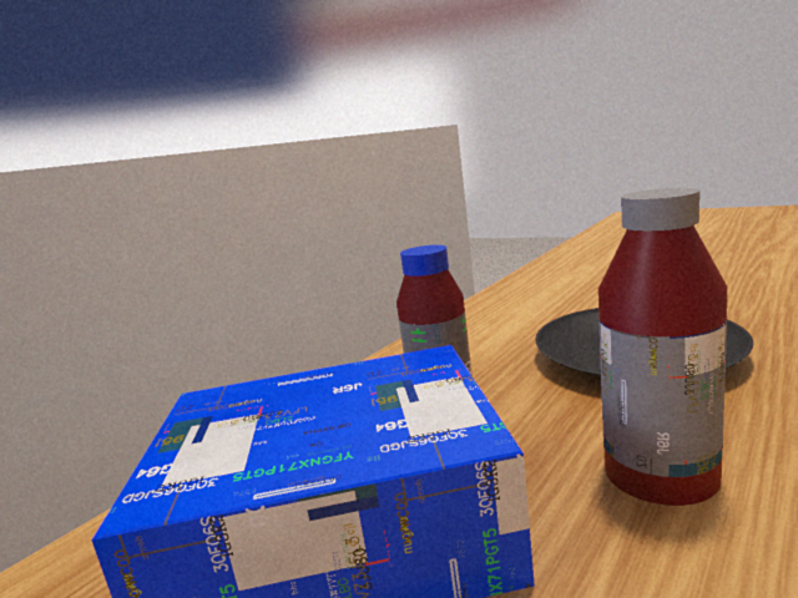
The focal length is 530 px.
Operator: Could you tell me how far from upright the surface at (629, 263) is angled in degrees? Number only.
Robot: 26
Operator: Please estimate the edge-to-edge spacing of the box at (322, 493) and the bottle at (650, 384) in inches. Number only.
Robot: 2
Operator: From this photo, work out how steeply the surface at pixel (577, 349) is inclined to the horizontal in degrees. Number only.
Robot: 2
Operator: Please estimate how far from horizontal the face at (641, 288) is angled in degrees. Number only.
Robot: 65
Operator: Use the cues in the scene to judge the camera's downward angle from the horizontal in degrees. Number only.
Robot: 16
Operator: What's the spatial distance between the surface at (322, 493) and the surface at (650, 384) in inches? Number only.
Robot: 6
